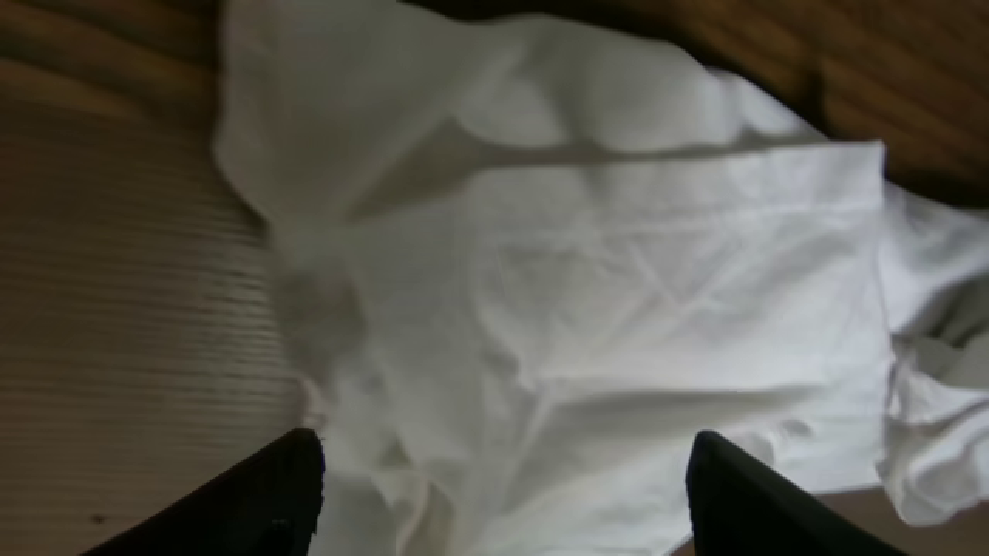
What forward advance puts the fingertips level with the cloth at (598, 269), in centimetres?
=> 8.5 cm
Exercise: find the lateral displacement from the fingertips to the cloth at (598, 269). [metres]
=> right: 0.035 m
